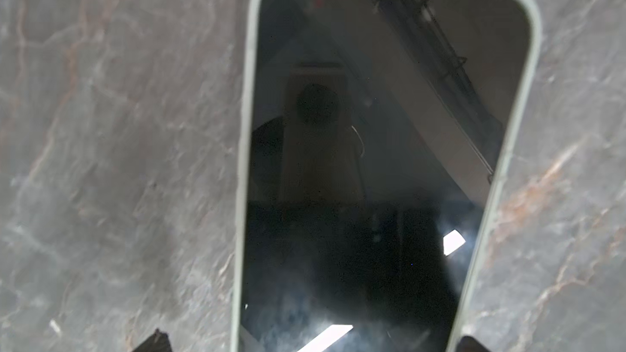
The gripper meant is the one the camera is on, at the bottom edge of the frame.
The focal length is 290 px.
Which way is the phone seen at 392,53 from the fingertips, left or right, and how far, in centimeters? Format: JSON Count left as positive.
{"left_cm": -2.4}

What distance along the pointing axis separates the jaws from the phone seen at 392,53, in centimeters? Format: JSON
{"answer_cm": 2.7}

